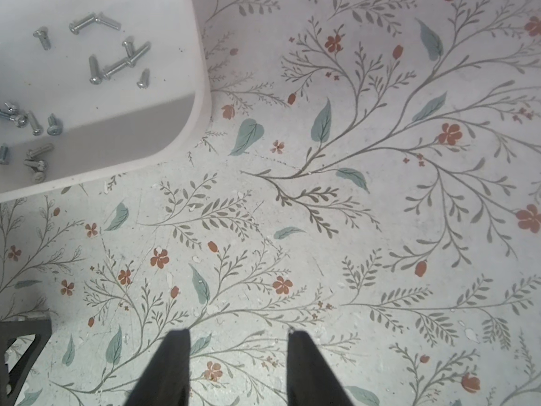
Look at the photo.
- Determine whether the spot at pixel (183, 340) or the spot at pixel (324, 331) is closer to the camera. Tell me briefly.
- The spot at pixel (183, 340) is nearer.
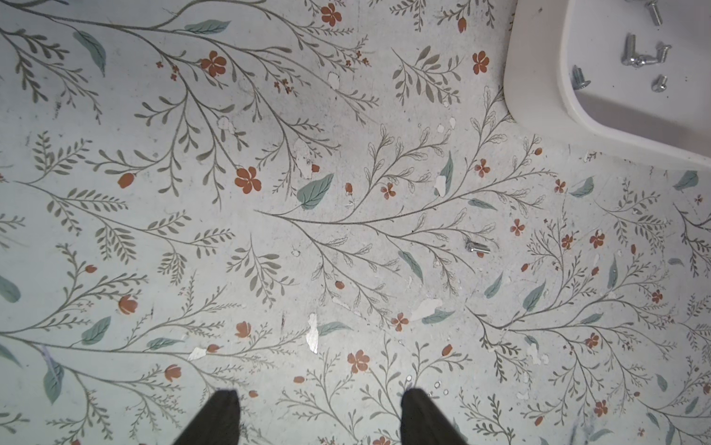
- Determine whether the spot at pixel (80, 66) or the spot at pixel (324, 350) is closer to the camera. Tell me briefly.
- The spot at pixel (80, 66) is nearer.
